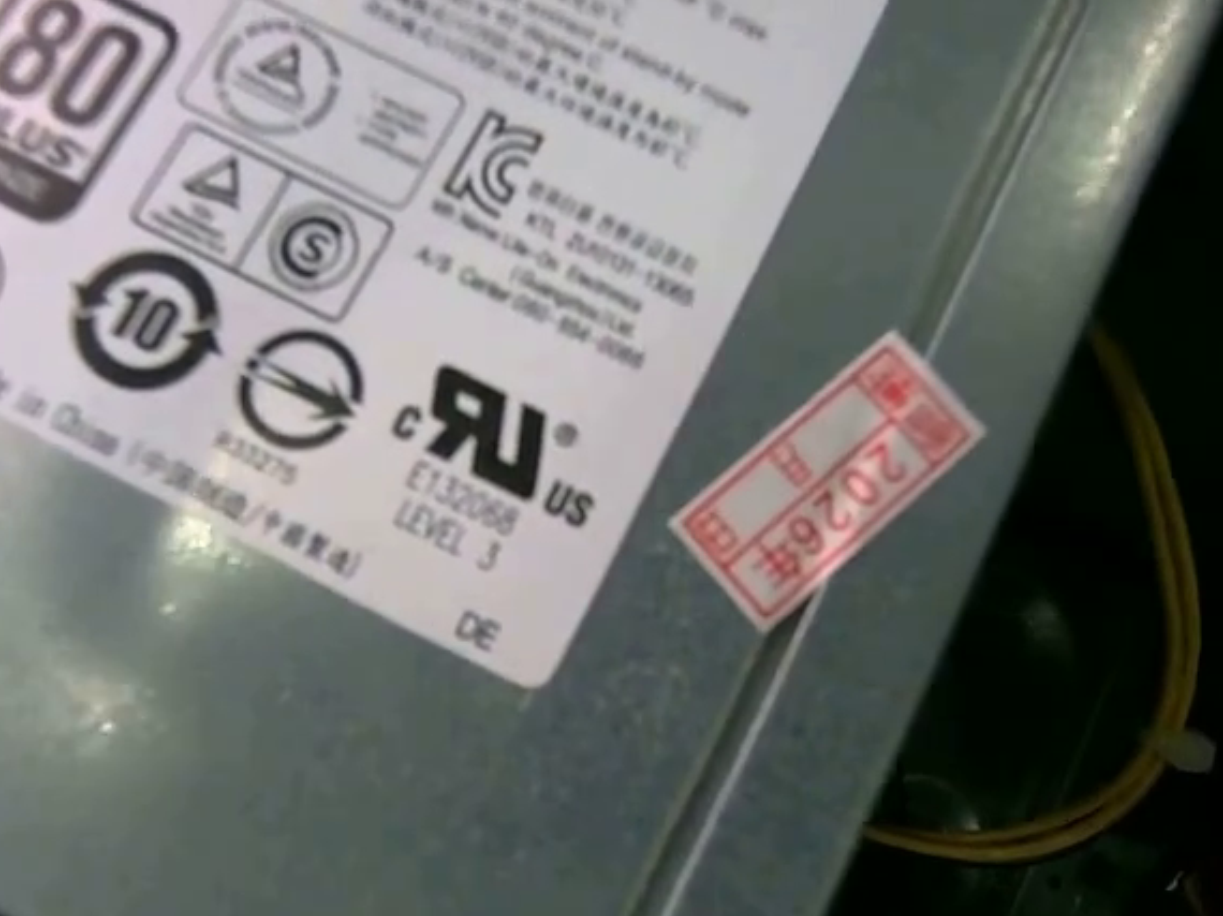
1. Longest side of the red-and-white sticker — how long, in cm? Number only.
1.5
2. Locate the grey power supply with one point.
(x=297, y=792)
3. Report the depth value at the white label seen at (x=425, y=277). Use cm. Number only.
4.2
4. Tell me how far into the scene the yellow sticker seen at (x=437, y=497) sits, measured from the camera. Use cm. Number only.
no yellow sticker visible
